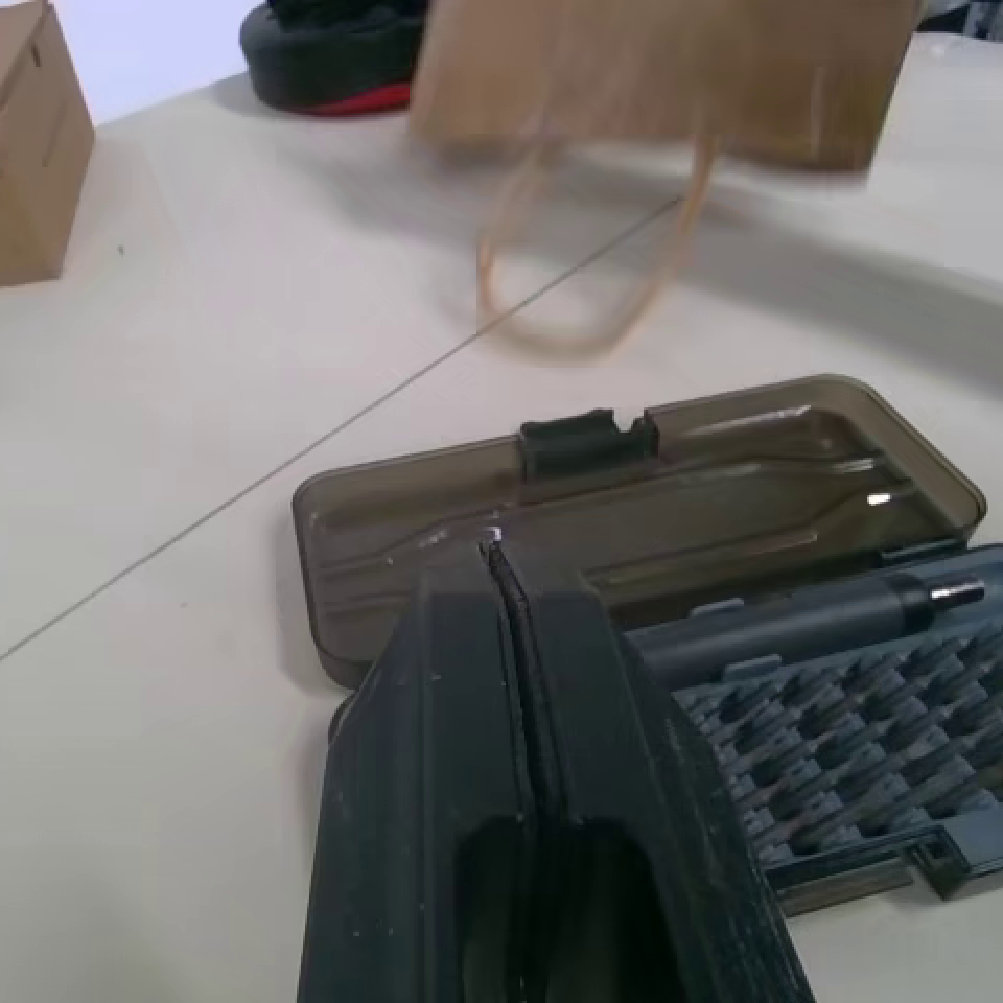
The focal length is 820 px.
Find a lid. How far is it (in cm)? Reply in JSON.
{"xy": [640, 502], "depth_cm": 26.2}
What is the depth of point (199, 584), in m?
0.26
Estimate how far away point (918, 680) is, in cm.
19.7
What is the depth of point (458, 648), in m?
0.07
